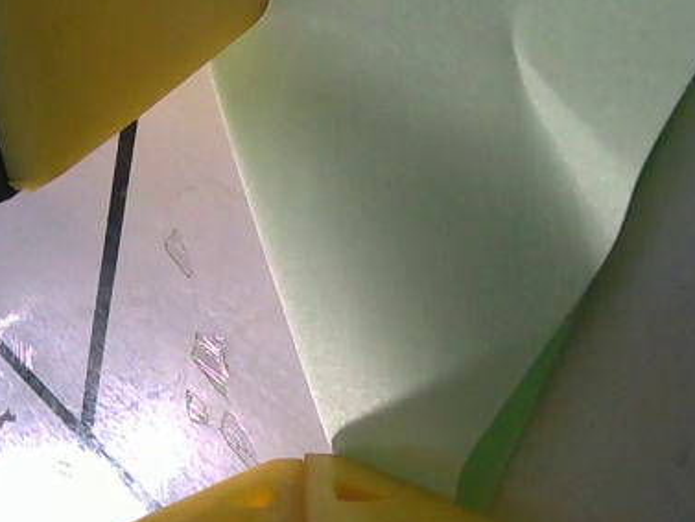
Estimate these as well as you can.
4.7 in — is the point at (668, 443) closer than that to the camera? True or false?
True
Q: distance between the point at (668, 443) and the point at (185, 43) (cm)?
Looks like 6 cm.
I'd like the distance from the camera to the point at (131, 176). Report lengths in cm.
Estimated at 11 cm.
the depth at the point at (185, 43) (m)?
About 0.08 m from the camera.
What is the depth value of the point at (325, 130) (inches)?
Its depth is about 3 in.
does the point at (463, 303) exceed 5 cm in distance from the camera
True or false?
True
